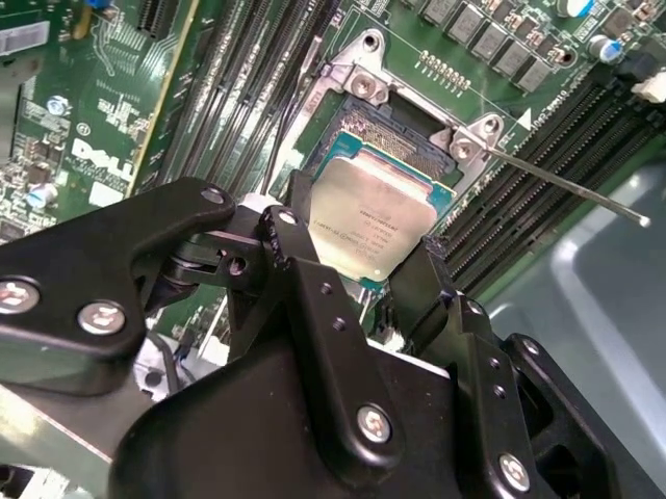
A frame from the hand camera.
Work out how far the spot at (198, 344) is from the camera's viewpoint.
24.0 centimeters.
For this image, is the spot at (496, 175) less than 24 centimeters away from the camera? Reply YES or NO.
YES.
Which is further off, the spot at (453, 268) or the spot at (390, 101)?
The spot at (453, 268).
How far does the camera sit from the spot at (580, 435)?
8.9 centimeters.
